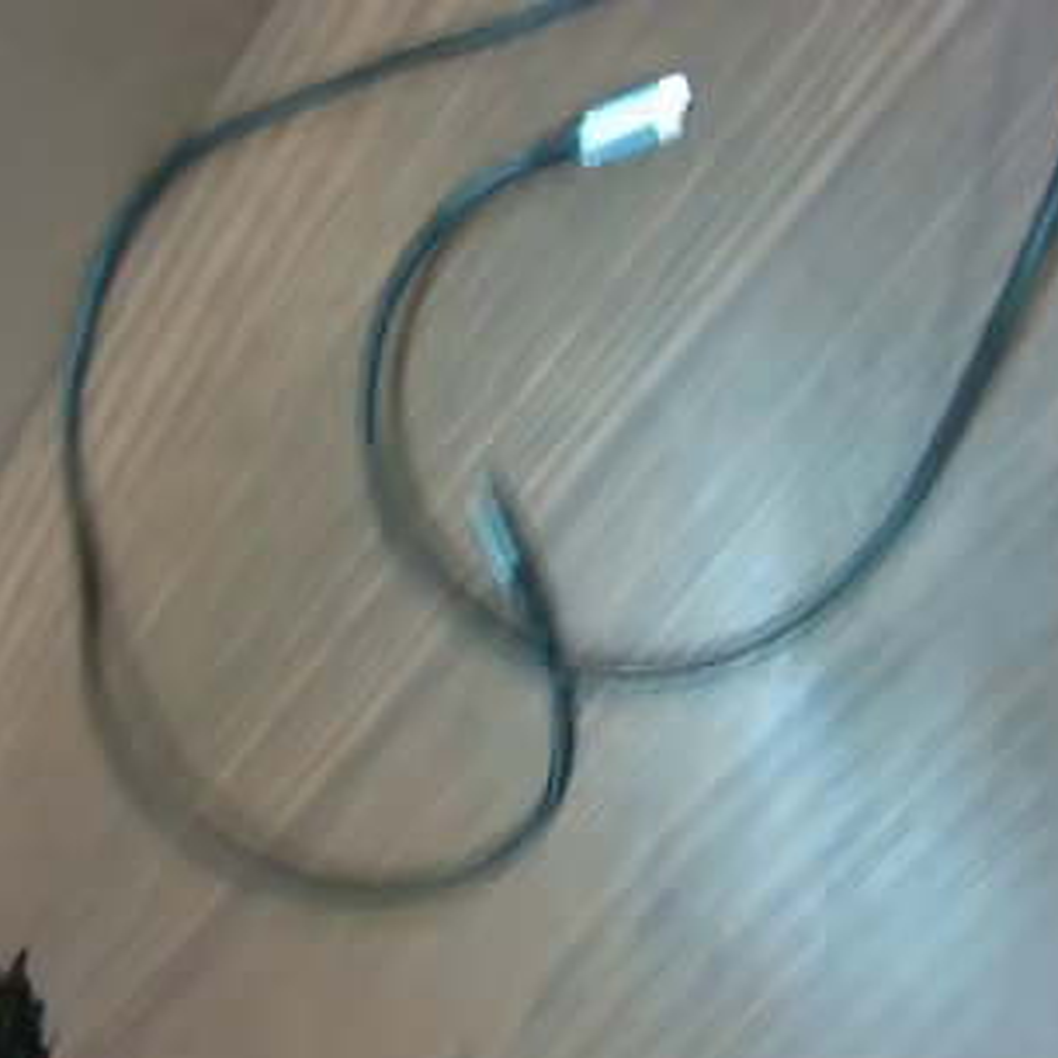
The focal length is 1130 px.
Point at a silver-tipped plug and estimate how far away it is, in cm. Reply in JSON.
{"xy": [640, 119], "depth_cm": 29.4}
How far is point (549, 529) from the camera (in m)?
0.314
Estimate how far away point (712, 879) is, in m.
0.304
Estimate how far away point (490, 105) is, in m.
0.310
